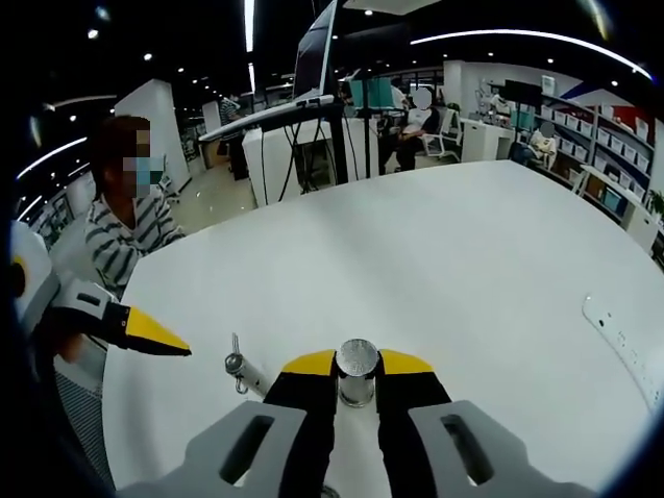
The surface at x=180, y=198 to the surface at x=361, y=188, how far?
Approximately 394.9 cm.

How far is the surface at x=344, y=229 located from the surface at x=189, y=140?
Approximately 566.2 cm.

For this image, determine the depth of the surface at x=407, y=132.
Approximately 186.5 cm.

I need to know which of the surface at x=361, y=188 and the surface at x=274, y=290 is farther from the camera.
The surface at x=361, y=188.

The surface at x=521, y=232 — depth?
Approximately 24.8 cm.

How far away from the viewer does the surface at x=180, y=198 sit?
Approximately 315.7 cm.

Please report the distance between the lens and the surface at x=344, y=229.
Approximately 29.8 cm.

